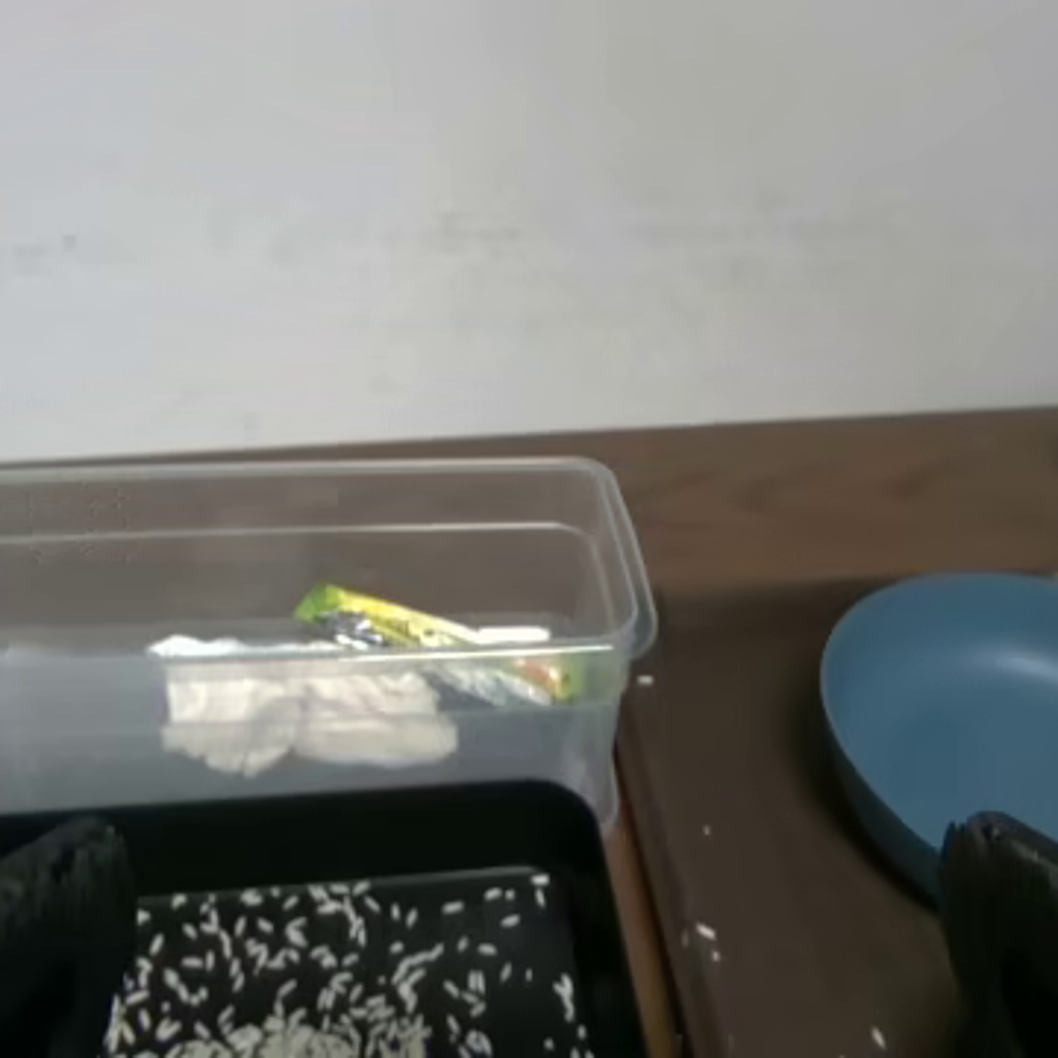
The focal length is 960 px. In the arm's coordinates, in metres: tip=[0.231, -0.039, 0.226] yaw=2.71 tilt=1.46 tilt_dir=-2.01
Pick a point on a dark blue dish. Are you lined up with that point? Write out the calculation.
Dark blue dish: at (1033, 703)
Going straight down, the gripper lands: below the image
Gap right in the image ~ 0.245 m
Gap up in the image ~ 0.271 m
Image right, in the arm's axes = (cos(yaw), sin(yaw)) = (cos(2.71), sin(2.71)) = (-0.908, 0.418)
Image up, in the arm's axes = (-sin(yaw), cos(yaw)) = (-0.418, -0.908)
Move = gap right * image right + gap up * image up = 0.245 * (-0.908, 0.418) + 0.271 * (-0.418, -0.908) = (-0.336, -0.144) m
Target = tip + move = (0.231, -0.039) + (-0.336, -0.144) = (-0.105, -0.183) m
Distance to move = sqrt((-0.336)**2 + (-0.144)**2) = 0.366 m
Lined up (within 0.02 m)? 0.366 >= 0.02, so no
